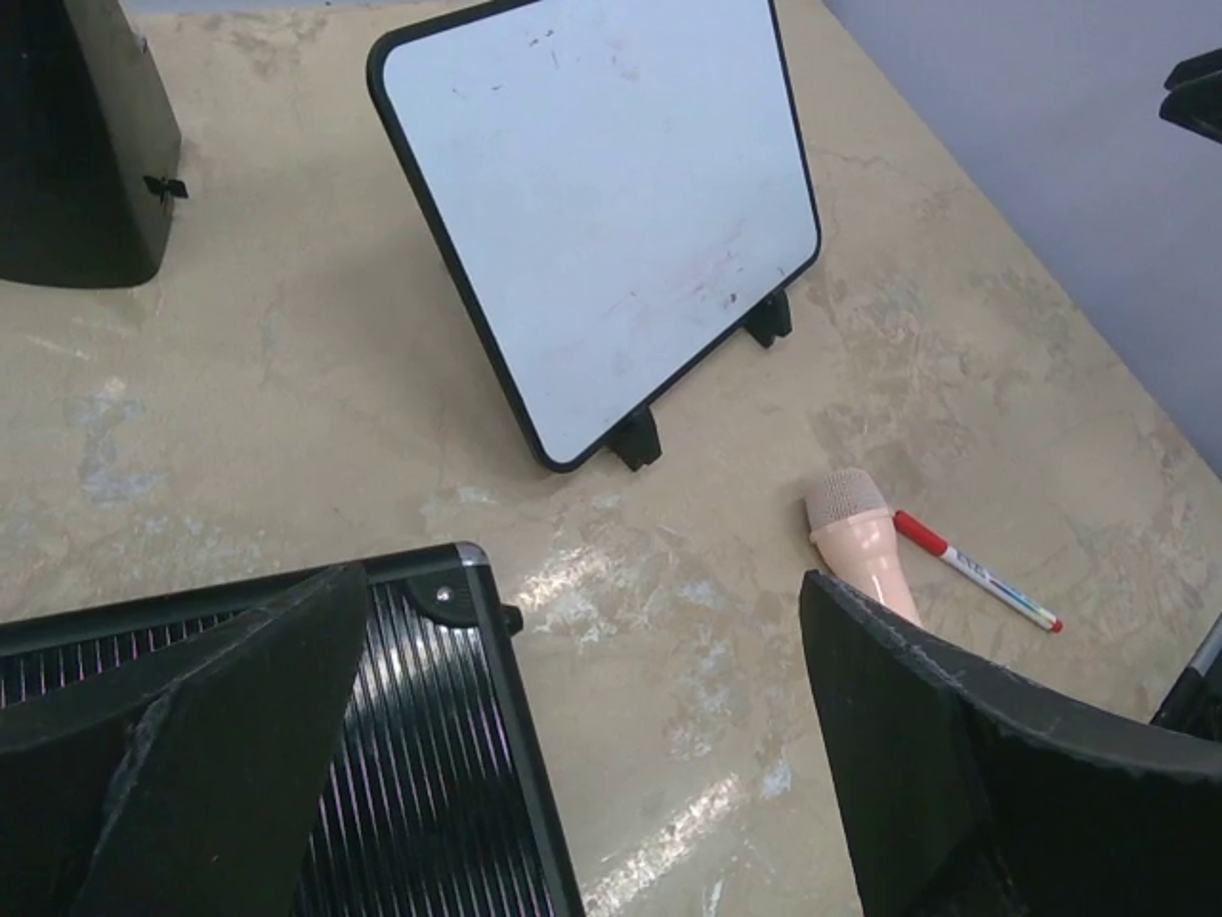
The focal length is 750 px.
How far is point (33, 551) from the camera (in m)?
0.299
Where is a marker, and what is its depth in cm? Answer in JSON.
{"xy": [969, 572], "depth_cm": 48.8}
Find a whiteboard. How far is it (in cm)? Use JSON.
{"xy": [600, 151], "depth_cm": 37.7}
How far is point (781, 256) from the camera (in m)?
0.505
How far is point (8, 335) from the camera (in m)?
0.331
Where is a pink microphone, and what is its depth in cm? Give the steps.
Pixel: (846, 507)
Edge pixels: (827, 562), (896, 543)
Apparent size = √((896 - 827)² + (562 - 543)²) = 72 px
Real size ≈ 3.9 cm
Distance from the camera = focal length · real size / apparent size = 750 · 3.9 / 72 = 40.6 cm
